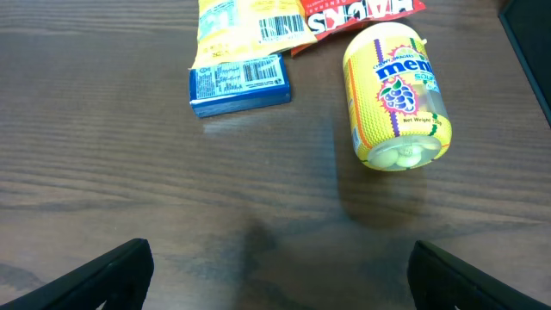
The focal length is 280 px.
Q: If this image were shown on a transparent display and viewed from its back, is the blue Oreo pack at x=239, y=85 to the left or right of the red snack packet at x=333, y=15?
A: Right.
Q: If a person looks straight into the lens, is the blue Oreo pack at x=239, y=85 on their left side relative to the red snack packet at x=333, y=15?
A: No.
